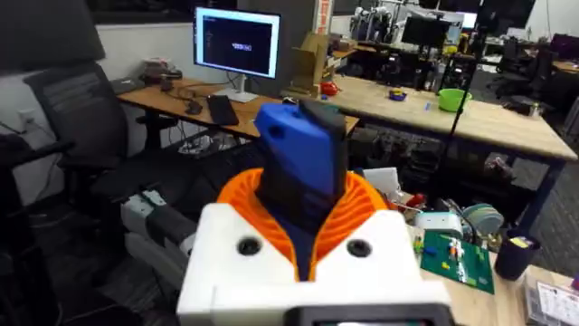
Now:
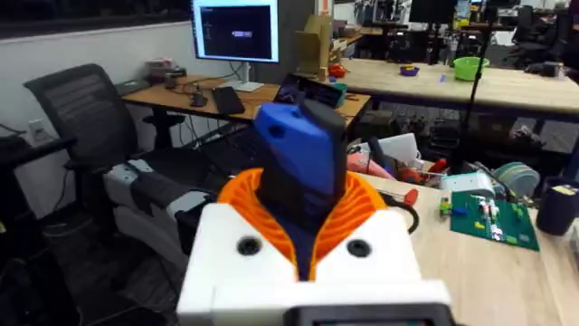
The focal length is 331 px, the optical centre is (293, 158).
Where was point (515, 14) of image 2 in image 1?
[501, 43]
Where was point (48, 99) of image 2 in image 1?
[46, 95]
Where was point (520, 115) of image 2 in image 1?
[494, 151]
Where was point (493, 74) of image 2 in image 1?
[474, 107]
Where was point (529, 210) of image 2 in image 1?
[490, 254]
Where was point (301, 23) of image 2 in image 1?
[298, 39]
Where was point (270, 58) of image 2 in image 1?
[266, 73]
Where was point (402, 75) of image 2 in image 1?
[390, 99]
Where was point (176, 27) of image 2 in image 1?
[176, 28]
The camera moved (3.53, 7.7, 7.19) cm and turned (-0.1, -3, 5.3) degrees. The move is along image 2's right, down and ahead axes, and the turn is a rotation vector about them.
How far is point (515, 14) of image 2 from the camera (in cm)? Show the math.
Same point in image 1: (501, 43)
Lens distortion: small
Without the rotation = (501, 43) rotated by (0.1, 3, -5.3) degrees = (514, 18)
Parallax in y = 18 - 14 = 4 px, too small to triangulate
Estimated depth ~ 612.5 cm
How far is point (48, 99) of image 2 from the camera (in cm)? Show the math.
Same point in image 1: (46, 95)
Lens distortion: small
Without the rotation = (46, 95) rotated by (0.1, 3, -5.3) degrees = (67, 118)
Parallax in x = 67 - 48 = 19 px
Pixels from centre = 67 - 293 = -226 px
Depth = (focal length * move right - pixels from centre * move ahead) / parallax = (331 * 3.53 - (-226) * 7.19) / 19 = (1168.43 - (-1624.94)) / 19 = 2793.37 / 19 = 147.0 cm
